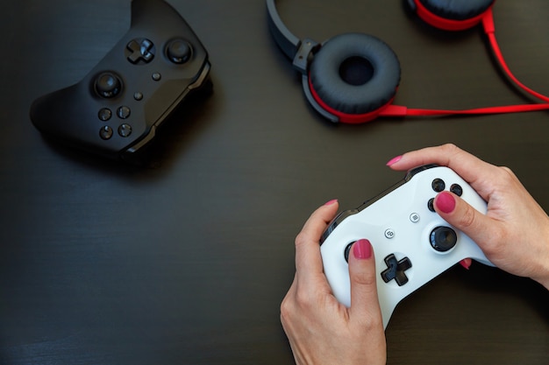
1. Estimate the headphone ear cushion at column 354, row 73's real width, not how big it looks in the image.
8.1 cm
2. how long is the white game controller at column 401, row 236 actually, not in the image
13.6 cm
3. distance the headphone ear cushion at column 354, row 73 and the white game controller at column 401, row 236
16.9 cm
